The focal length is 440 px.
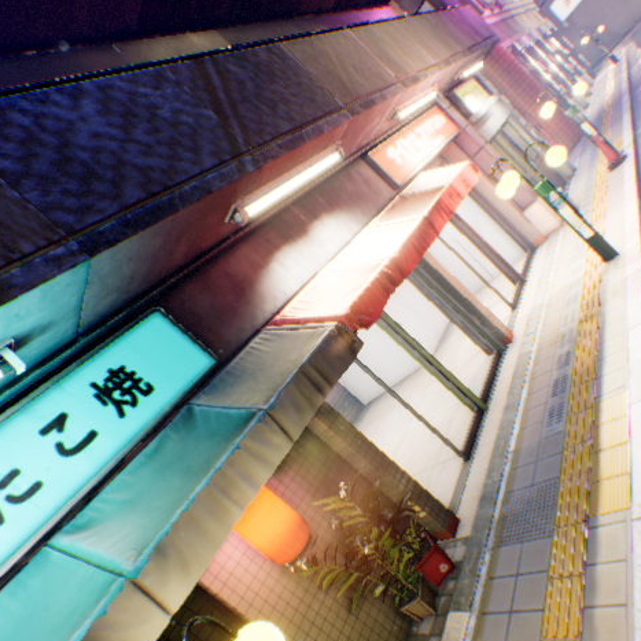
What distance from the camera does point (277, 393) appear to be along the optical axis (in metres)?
3.34

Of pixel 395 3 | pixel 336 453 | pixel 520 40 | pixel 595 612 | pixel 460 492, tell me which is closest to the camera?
pixel 595 612

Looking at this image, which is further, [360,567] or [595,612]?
[360,567]

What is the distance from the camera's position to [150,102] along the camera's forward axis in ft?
12.9

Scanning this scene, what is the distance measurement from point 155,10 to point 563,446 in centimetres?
764

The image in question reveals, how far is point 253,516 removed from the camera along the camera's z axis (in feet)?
11.5

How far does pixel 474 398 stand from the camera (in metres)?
6.52

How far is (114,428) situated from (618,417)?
459 cm

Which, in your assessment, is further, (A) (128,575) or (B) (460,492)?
(B) (460,492)

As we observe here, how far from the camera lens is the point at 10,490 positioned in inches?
110

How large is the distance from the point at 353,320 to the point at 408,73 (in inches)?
210

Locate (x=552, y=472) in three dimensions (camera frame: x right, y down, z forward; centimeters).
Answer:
(242, 160, 433)

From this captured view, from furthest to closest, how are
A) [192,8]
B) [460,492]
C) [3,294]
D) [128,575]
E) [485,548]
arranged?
[192,8], [460,492], [485,548], [3,294], [128,575]

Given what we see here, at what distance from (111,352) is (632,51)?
101ft

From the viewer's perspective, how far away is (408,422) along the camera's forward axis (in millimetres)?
8987

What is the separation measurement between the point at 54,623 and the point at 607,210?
10381mm

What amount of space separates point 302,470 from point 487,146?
9300mm

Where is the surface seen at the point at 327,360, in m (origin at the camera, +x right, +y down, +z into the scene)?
(0.07, 0.36, 3.79)

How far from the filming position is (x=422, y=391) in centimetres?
973

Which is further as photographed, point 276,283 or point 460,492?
point 460,492

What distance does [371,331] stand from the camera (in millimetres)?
11382

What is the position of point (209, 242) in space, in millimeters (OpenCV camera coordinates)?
(-1097, -751, 4533)

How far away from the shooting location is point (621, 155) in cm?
1029
